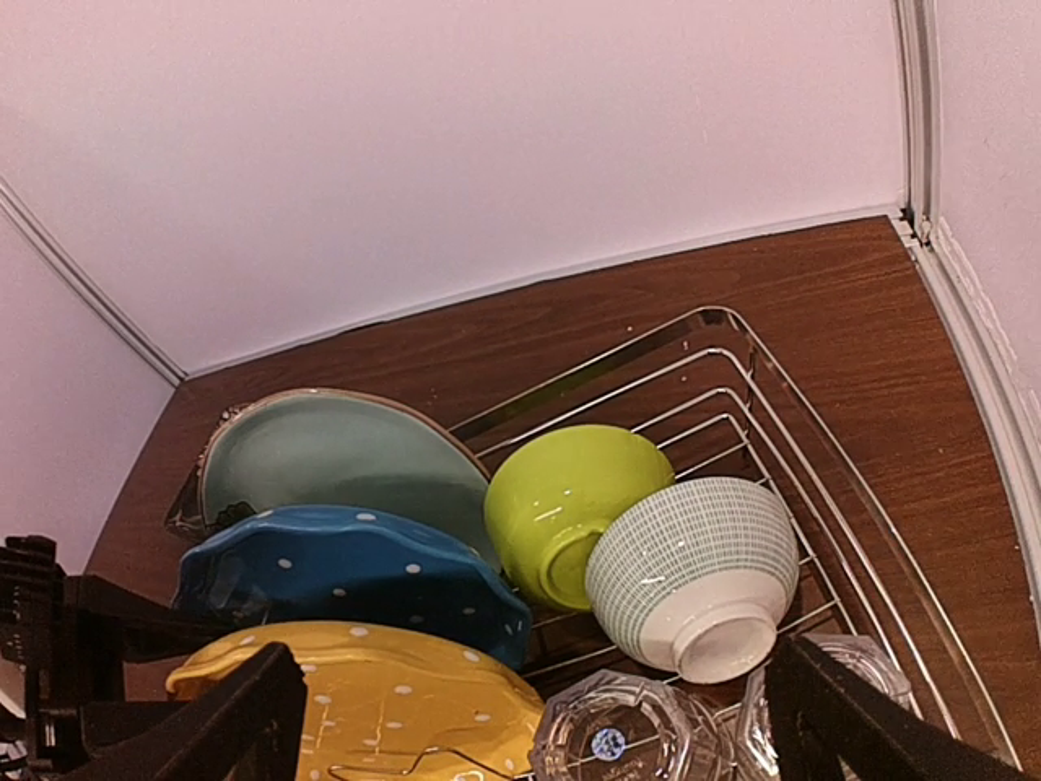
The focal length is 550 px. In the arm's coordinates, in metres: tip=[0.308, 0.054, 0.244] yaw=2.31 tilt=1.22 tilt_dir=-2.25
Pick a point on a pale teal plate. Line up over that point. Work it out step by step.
Pale teal plate: at (316, 446)
Going straight down, the gripper lands at: (666, 744)
Offset right in the picture ≈ -0.161 m
Offset up in the picture ≈ 0.156 m
Picture right, in the arm's axes = (cos(yaw), sin(yaw)) = (cos(2.31), sin(2.31)) = (-0.674, 0.739)
Picture up, in the arm's axes = (-sin(yaw), cos(yaw)) = (-0.739, -0.674)
Move = offset right × picture right + offset up × picture up = -0.161 × (-0.674, 0.739) + 0.156 × (-0.739, -0.674) = (-0.007, -0.224) m
Goal = tip + move = (0.308, 0.054) + (-0.007, -0.224) = (0.301, -0.170) m
Length of the move = √((-0.007)² + (-0.224)²) = 0.224 m
Lined up before moving (within 0.02 m)? 0.224 ≥ 0.02, so no
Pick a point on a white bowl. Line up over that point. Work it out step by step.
White bowl: at (692, 576)
Going straight down, the gripper lands at: (666, 744)
Offset right in the picture ≈ 0.019 m
Offset up in the picture ≈ 0.070 m
Picture right, in the arm's axes = (cos(yaw), sin(yaw)) = (cos(2.31), sin(2.31)) = (-0.674, 0.739)
Picture up, in the arm's axes = (-sin(yaw), cos(yaw)) = (-0.739, -0.674)
Move = offset right × picture right + offset up × picture up = 0.019 × (-0.674, 0.739) + 0.070 × (-0.739, -0.674) = (-0.065, -0.033) m
Goal = tip + move = (0.308, 0.054) + (-0.065, -0.033) = (0.243, 0.021) m
Length of the move = √((-0.065)² + (-0.033)²) = 0.073 m
Lined up before moving (within 0.02 m)? 0.073 ≥ 0.02, so no
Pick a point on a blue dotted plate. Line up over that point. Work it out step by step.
Blue dotted plate: at (309, 562)
Going straight down, the gripper lands at: (666, 744)
Offset right in the picture ≈ -0.149 m
Offset up in the picture ≈ 0.086 m
Picture right, in the arm's axes = (cos(yaw), sin(yaw)) = (cos(2.31), sin(2.31)) = (-0.674, 0.739)
Picture up, in the arm's axes = (-sin(yaw), cos(yaw)) = (-0.739, -0.674)
Move = offset right × picture right + offset up × picture up = -0.149 × (-0.674, 0.739) + 0.086 × (-0.739, -0.674) = (0.037, -0.168) m
Goal = tip + move = (0.308, 0.054) + (0.037, -0.168) = (0.345, -0.114) m
Length of the move = √(0.037² + (-0.168)²) = 0.172 m
Lined up before moving (within 0.02 m)? 0.172 ≥ 0.02, so no
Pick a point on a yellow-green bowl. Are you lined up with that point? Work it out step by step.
Yellow-green bowl: at (561, 488)
Going straight down, the gripper lands at: (666, 744)
Offset right in the picture ≈ -0.034 m
Offset up in the picture ≈ 0.126 m
Picture right, in the arm's axes = (cos(yaw), sin(yaw)) = (cos(2.31), sin(2.31)) = (-0.674, 0.739)
Picture up, in the arm's axes = (-sin(yaw), cos(yaw)) = (-0.739, -0.674)
Move = offset right × picture right + offset up × picture up = -0.034 × (-0.674, 0.739) + 0.126 × (-0.739, -0.674) = (-0.070, -0.110) m
Goal = tip + move = (0.308, 0.054) + (-0.070, -0.110) = (0.238, -0.056) m
Length of the move = √((-0.070)² + (-0.110)²) = 0.130 m
Lined up (within 0.02 m)? 0.130 ≥ 0.02, so no
